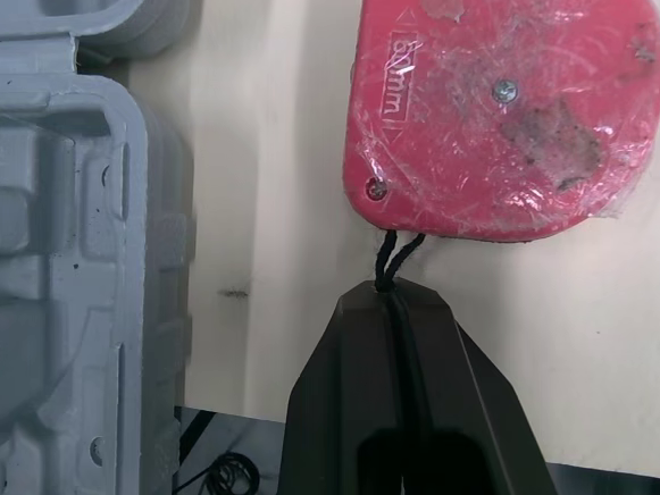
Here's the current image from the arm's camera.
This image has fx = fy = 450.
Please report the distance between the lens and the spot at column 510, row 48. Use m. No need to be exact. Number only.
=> 0.08
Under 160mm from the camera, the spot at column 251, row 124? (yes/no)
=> yes
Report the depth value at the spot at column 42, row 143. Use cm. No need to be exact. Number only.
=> 11
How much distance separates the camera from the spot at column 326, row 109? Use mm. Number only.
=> 105
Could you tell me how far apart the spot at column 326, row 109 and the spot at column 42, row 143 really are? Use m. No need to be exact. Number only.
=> 0.07
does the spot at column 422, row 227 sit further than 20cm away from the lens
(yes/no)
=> no
